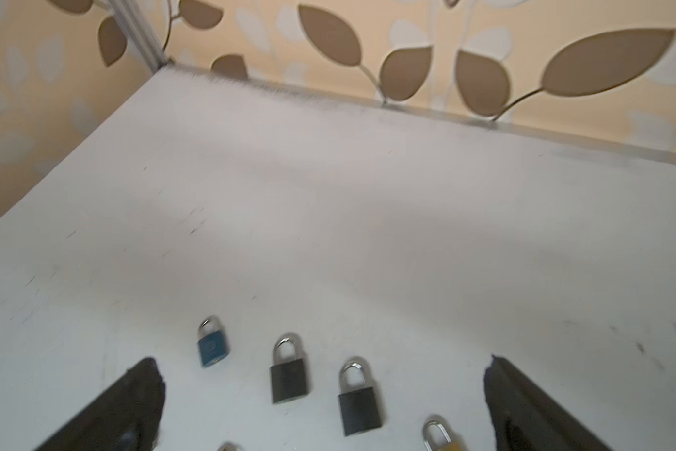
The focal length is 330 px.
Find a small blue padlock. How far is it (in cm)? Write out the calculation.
Position in the image: (214, 348)
Opposite edges: (205, 320), (216, 362)
Size in the image = sqrt((216 - 205)^2 + (362 - 320)^2) = 43 px
True size: about 4.5 cm
Depth = focal length * true size / size in the image = 330 * 4.5 / 43 = 34.5 cm
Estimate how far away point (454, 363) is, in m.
0.290
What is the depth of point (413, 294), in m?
0.331
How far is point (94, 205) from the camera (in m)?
0.476
